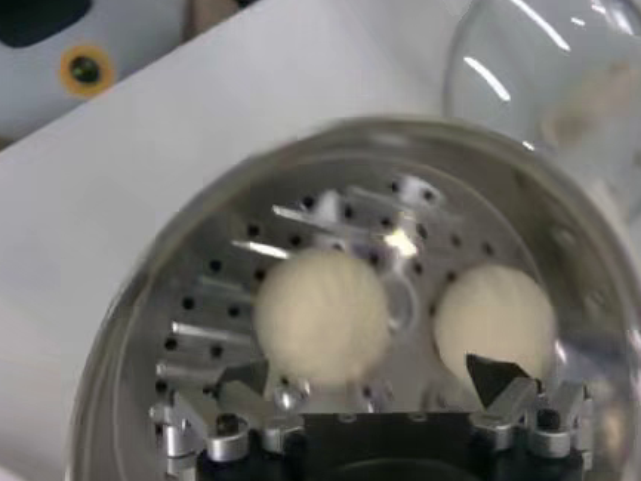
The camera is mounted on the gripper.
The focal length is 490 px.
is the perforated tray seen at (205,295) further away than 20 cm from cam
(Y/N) Y
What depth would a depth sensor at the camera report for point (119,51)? around 88.8 cm
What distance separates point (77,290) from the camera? around 39.2 cm
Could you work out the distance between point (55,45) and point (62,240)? around 62.8 cm
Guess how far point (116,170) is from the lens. around 40.0 cm
